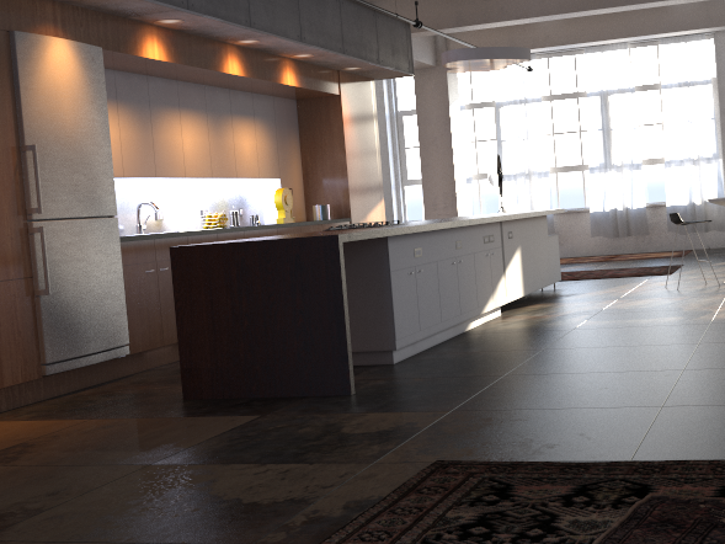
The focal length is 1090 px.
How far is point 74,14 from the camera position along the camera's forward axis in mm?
7994

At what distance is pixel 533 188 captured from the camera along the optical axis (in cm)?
1987

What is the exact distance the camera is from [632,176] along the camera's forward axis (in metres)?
19.1

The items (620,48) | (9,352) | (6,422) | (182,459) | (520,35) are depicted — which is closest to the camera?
(182,459)

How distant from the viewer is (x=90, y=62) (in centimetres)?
804

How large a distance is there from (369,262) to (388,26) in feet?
18.3

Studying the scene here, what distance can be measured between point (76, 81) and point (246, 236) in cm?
268

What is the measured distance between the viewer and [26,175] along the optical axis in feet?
24.2

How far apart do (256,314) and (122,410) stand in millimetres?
990

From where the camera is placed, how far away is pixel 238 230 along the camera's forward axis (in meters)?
9.99

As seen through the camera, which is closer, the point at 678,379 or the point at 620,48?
the point at 678,379

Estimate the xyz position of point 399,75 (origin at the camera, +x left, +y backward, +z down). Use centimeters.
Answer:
(-45, -1319, -238)

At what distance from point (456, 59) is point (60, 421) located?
21.9 ft

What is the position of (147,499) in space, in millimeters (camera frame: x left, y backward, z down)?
(852, -4475, 906)

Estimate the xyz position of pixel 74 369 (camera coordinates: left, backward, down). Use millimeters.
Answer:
(1994, -7863, 681)

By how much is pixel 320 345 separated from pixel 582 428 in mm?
2082

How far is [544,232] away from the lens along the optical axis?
12.1 metres

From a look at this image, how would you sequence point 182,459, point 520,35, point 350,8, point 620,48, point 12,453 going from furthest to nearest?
point 620,48
point 520,35
point 350,8
point 12,453
point 182,459

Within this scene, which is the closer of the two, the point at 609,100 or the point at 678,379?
the point at 678,379

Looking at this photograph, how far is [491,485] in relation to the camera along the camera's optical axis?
4.07 metres

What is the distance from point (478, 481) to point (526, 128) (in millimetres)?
16296

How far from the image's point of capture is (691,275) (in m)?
13.3
